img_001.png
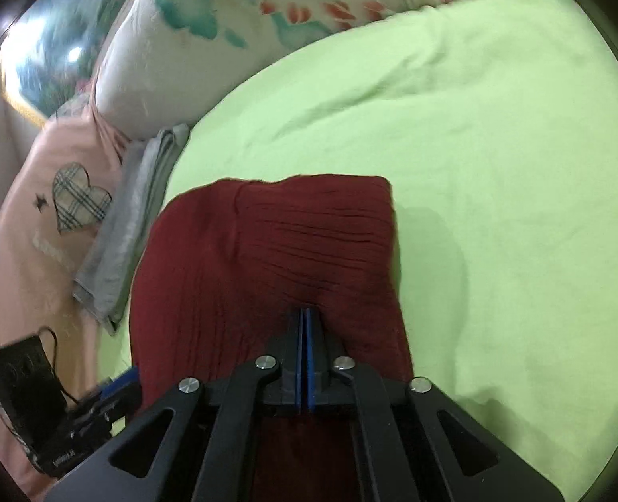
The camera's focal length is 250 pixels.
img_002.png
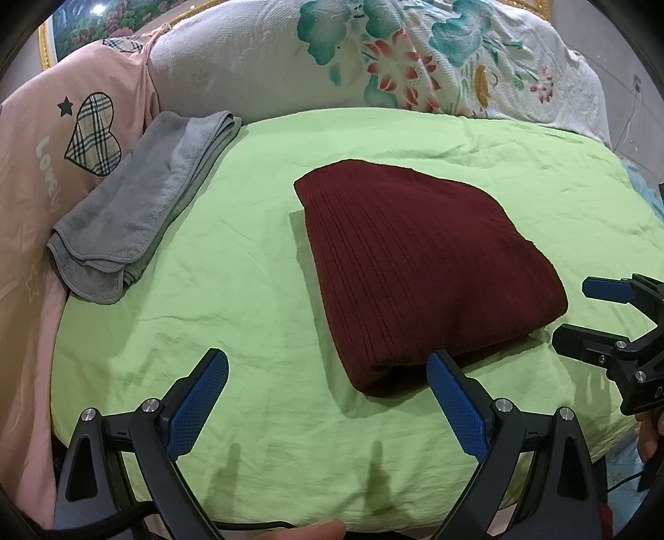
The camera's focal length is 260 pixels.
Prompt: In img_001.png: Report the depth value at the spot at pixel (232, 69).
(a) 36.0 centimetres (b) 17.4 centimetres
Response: a

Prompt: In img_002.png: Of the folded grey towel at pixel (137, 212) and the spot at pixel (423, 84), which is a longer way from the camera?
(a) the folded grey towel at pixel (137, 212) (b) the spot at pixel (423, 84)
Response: b

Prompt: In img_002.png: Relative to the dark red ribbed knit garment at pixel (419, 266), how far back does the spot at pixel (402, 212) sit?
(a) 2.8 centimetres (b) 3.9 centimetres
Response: b

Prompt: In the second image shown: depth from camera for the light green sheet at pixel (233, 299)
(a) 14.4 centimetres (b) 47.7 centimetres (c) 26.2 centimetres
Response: c

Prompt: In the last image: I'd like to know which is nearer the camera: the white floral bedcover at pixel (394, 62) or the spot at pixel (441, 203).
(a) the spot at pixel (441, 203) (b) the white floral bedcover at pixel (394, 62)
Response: a

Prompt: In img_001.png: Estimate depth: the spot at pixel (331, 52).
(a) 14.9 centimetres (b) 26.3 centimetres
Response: b

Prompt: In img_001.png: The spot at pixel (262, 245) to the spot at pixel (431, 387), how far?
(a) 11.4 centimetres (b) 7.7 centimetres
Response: a

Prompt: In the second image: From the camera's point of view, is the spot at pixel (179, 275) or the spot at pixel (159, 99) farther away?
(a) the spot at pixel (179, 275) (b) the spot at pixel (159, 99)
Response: b

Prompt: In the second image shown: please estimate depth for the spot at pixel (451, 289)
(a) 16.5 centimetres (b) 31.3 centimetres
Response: a

